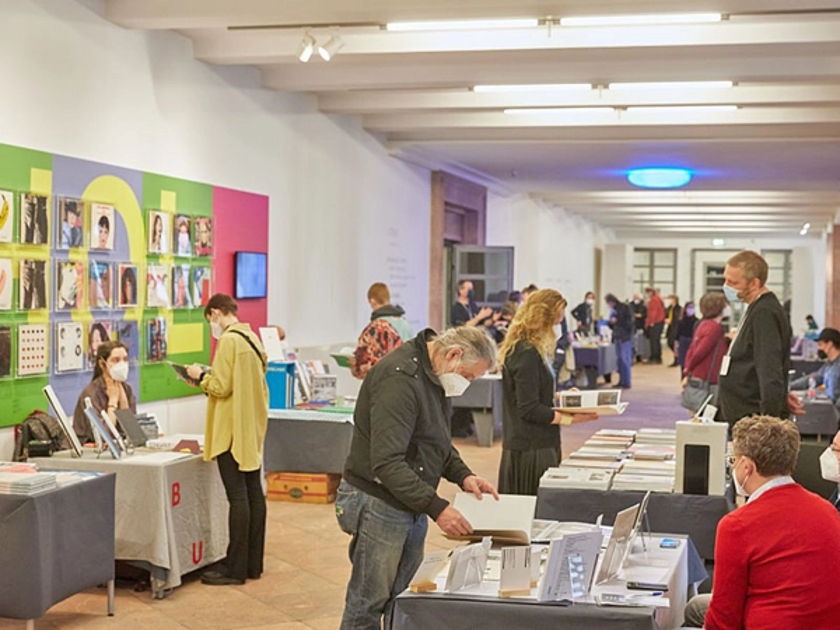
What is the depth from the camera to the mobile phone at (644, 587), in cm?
351.6
